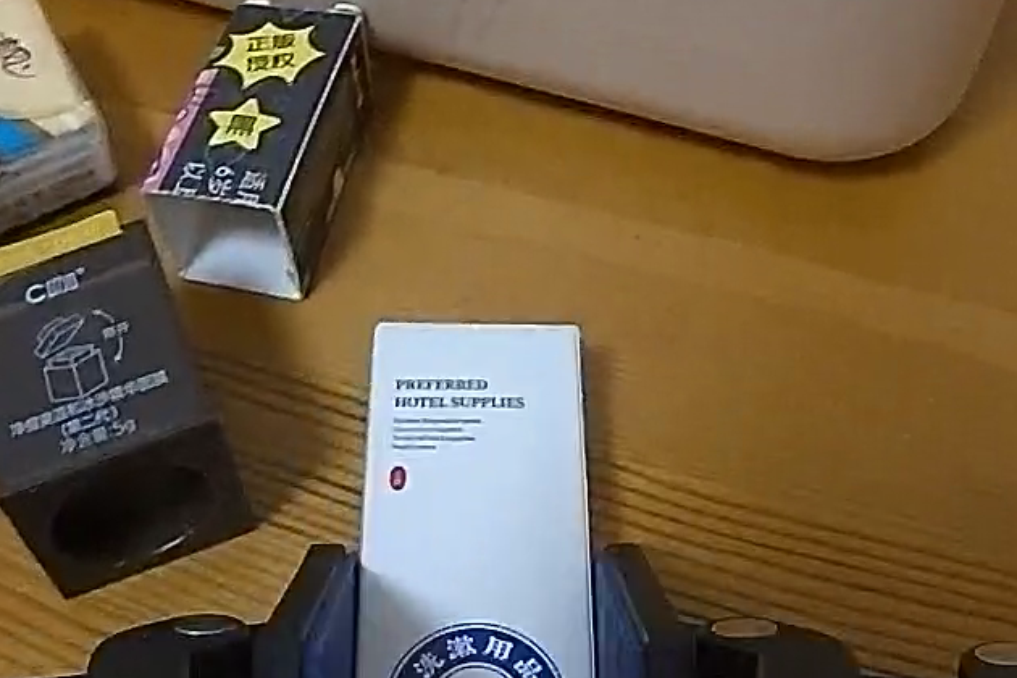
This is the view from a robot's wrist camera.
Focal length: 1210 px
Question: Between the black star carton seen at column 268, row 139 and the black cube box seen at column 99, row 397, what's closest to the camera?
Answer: the black cube box

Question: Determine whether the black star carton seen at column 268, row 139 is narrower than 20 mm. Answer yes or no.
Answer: no

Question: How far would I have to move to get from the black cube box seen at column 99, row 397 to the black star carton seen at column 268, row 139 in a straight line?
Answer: 5.9 cm

